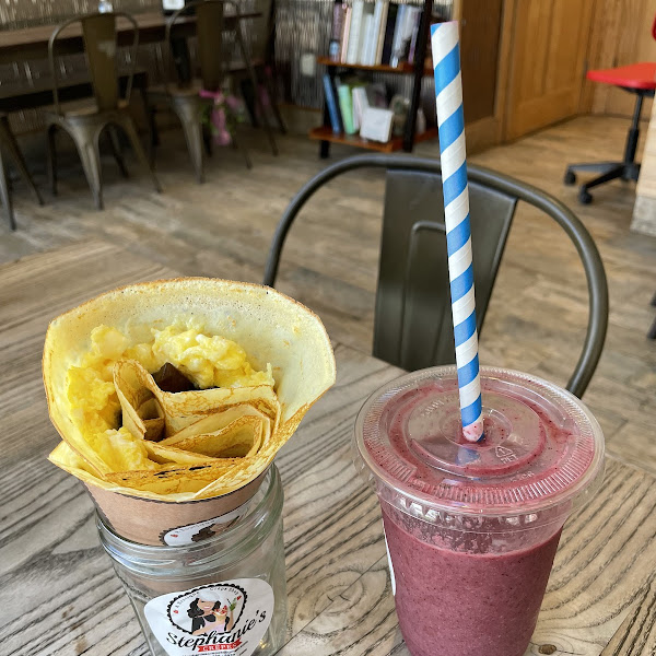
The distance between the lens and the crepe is 16 inches.
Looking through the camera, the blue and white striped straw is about 15 inches away.
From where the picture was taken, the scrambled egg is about 17 inches away.
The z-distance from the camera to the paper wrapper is 15 inches.
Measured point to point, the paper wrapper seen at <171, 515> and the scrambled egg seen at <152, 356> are 3 inches apart.
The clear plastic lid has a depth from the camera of 16 inches.
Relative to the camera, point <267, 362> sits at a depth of 17 inches.
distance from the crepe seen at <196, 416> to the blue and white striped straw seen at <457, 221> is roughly 5 inches
